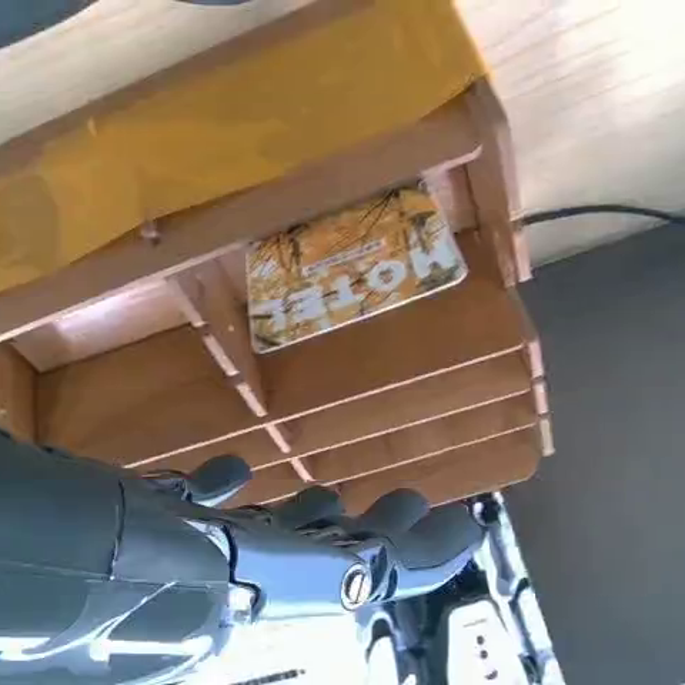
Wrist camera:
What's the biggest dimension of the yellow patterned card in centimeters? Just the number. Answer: 5.6
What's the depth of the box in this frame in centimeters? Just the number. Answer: 18.4
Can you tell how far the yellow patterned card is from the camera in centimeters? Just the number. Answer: 15.9
